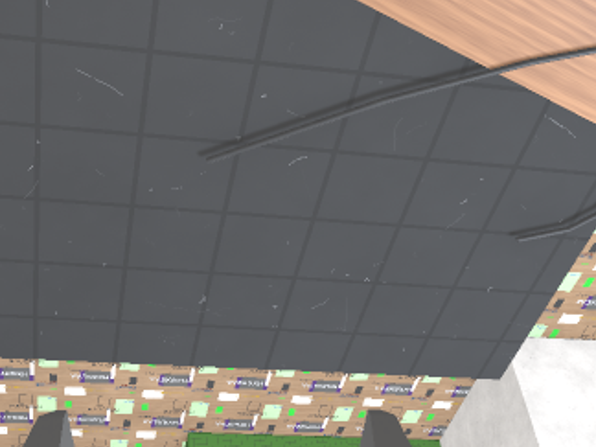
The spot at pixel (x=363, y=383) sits 209.9 cm from the camera.
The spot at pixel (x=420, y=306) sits 57.2 cm from the camera.
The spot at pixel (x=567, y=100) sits 46.0 cm from the camera.
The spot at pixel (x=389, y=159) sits 47.9 cm from the camera.
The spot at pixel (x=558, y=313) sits 198.1 cm from the camera.
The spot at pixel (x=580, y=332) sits 203.9 cm from the camera.
